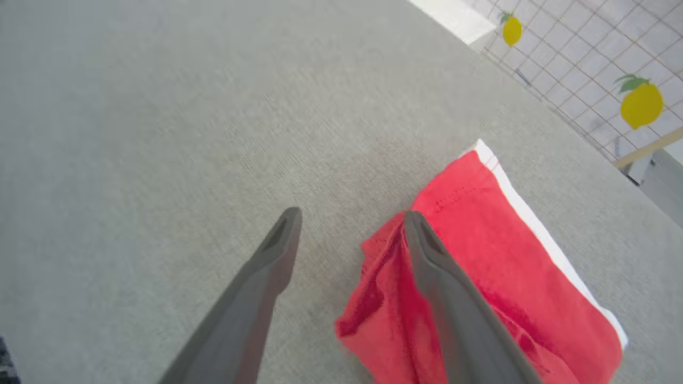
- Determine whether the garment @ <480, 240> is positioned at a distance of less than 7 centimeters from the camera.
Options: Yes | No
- No
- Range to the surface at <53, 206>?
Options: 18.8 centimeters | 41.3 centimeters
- 18.8 centimeters
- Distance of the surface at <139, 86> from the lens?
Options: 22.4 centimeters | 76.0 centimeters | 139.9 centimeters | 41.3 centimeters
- 22.4 centimeters
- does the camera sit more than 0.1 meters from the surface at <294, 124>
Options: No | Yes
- Yes
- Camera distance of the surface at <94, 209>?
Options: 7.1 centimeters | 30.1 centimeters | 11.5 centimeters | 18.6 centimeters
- 18.6 centimeters
